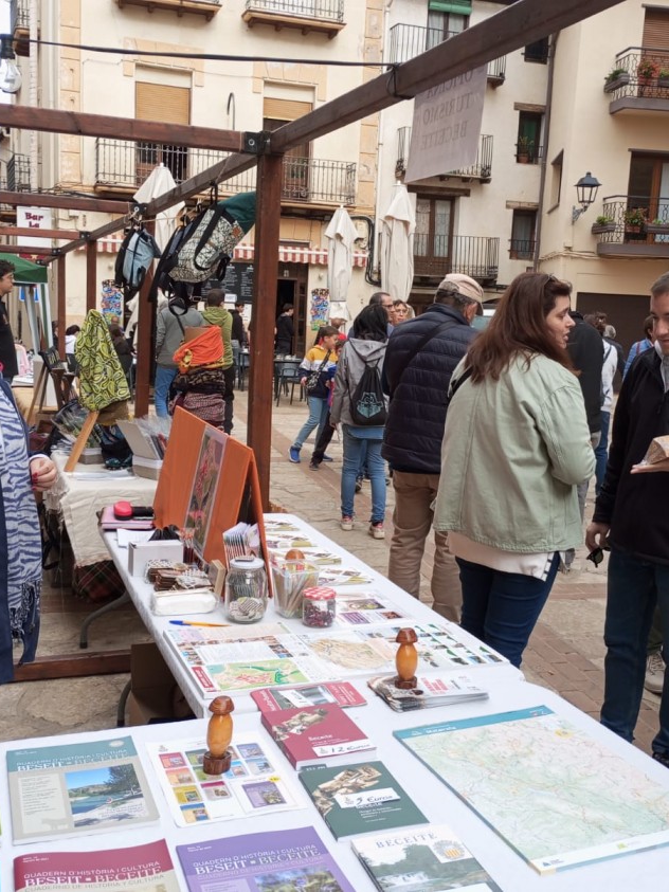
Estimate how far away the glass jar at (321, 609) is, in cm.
258.4
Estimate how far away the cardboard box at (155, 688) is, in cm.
336.3
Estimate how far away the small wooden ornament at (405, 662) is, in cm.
211.5
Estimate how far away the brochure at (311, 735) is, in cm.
186.8
